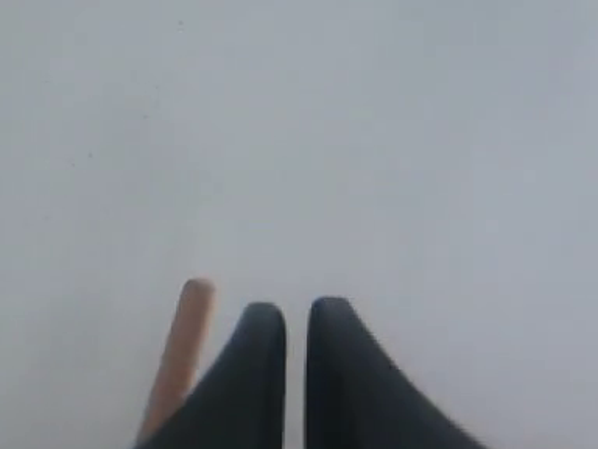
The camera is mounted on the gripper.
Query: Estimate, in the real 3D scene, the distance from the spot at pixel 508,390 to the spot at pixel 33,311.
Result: 62.5 cm
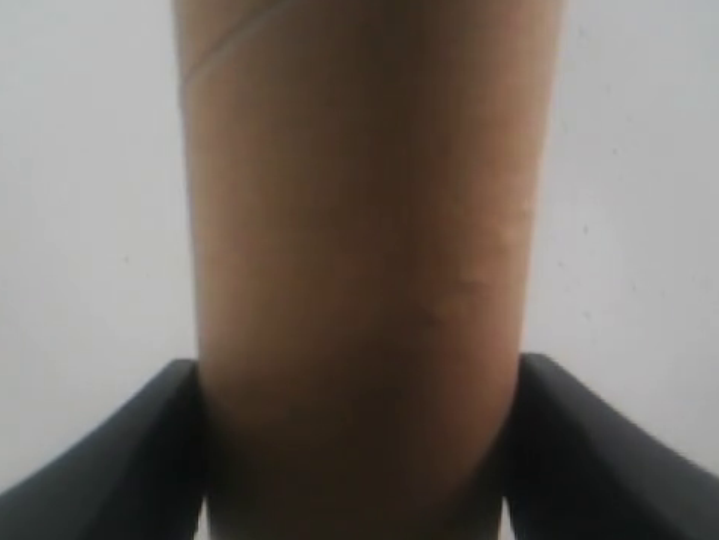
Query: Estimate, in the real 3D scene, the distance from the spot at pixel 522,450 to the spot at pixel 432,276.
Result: 3.5 cm
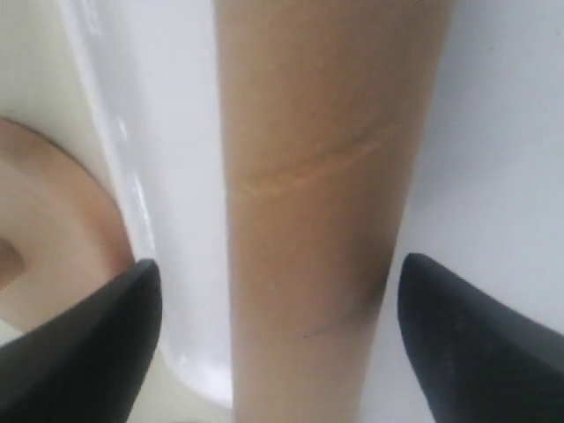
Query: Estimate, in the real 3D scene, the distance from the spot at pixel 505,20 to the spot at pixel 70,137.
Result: 16.5 cm
